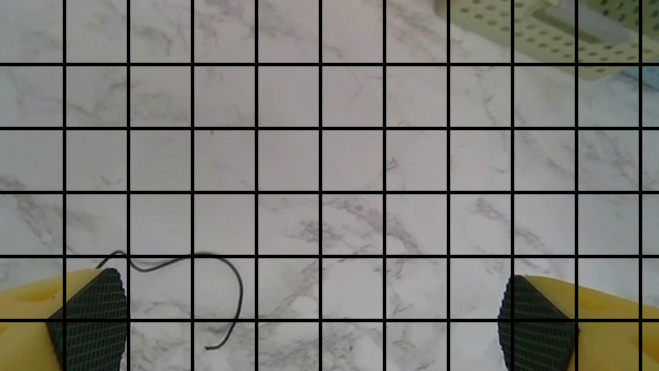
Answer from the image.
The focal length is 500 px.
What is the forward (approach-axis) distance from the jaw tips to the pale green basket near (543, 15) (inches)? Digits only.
14
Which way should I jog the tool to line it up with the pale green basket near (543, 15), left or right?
right
